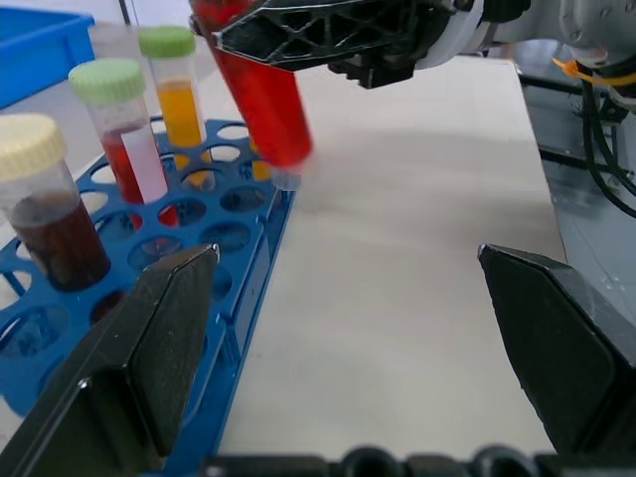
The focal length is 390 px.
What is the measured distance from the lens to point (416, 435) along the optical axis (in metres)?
0.18

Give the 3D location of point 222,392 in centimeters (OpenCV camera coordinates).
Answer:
(-4.3, 6.8, 17.4)

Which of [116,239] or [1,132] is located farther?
[116,239]

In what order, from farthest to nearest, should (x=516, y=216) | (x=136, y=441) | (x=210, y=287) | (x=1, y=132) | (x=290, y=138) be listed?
(x=516, y=216), (x=290, y=138), (x=1, y=132), (x=210, y=287), (x=136, y=441)

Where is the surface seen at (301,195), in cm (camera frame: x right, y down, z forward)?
(-1.3, -3.5, 31.6)

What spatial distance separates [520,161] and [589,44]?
0.517 ft

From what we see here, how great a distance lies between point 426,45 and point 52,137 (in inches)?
5.84

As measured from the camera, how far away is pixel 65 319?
0.561ft

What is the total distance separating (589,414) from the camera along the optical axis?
2.50 inches

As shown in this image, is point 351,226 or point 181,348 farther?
point 351,226

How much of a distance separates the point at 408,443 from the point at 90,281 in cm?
16.1

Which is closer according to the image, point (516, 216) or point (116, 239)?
point (116, 239)

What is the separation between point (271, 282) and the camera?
249 millimetres

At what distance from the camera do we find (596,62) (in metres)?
0.23

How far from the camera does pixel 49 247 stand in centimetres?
15.8

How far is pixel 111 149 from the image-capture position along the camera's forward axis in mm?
204

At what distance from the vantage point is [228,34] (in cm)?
12.2

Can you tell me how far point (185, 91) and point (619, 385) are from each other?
0.27 metres

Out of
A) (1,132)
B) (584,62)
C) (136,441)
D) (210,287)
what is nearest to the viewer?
(136,441)

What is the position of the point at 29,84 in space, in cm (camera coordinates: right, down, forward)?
(-33.2, -17.7, 44.4)

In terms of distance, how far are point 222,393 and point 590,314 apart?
0.495 ft

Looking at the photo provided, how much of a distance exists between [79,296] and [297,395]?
11.0cm

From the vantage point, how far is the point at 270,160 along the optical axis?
18.7 centimetres
